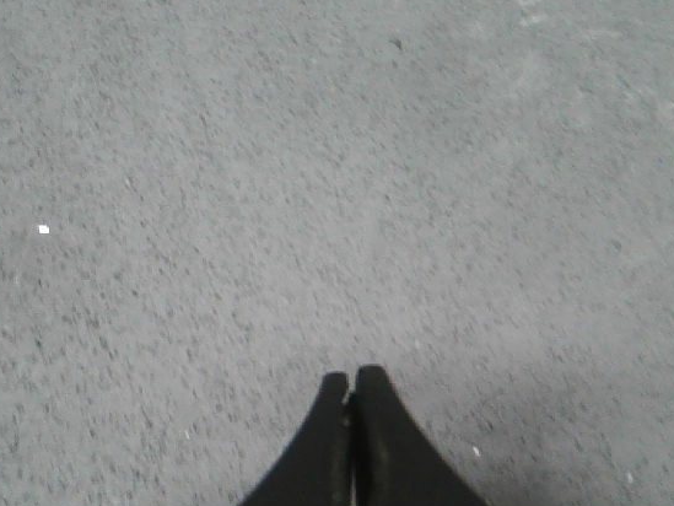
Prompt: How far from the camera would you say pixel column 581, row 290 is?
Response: 0.348 metres.

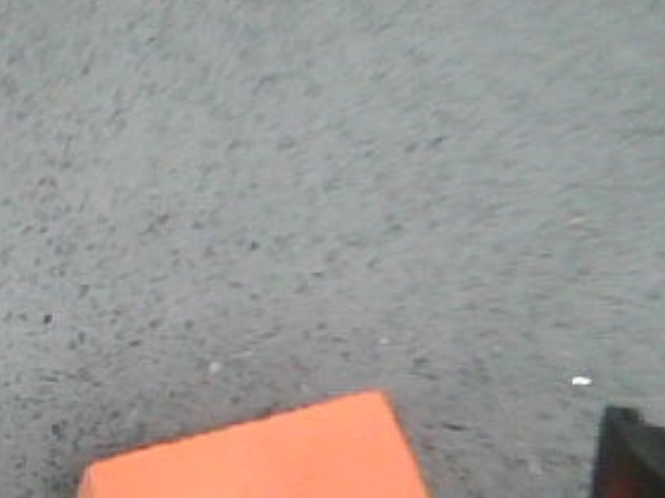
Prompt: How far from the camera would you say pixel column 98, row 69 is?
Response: 0.320 metres.

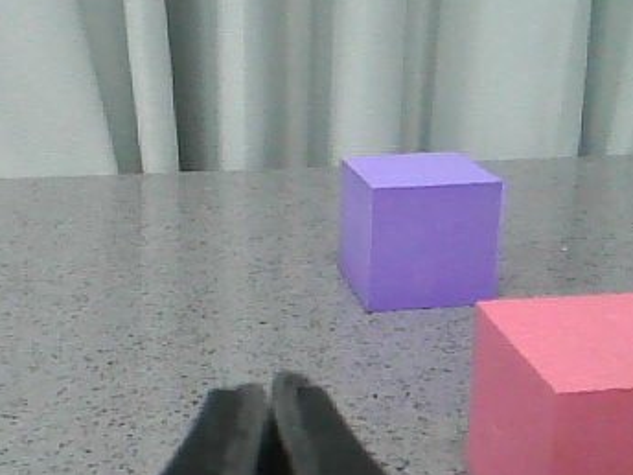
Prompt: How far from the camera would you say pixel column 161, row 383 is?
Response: 0.348 metres.

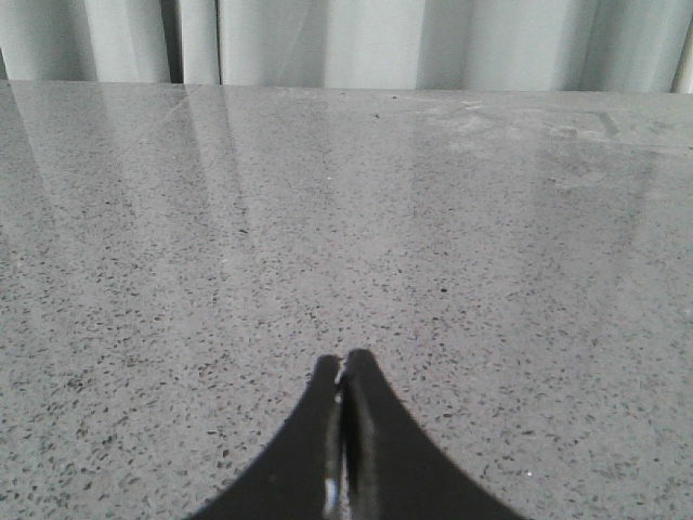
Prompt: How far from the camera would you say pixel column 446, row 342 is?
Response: 0.236 metres.

